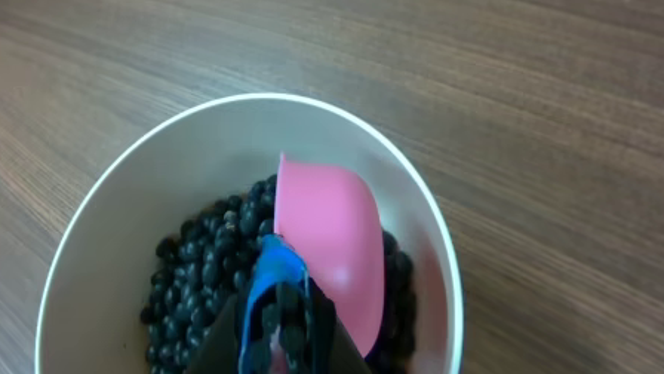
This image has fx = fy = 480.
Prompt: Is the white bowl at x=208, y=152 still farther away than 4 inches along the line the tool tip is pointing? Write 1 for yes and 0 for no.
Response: 1

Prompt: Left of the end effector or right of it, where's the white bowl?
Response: left

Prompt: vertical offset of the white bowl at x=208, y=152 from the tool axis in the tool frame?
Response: 1.2 inches down

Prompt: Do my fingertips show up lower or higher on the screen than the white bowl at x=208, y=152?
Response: lower

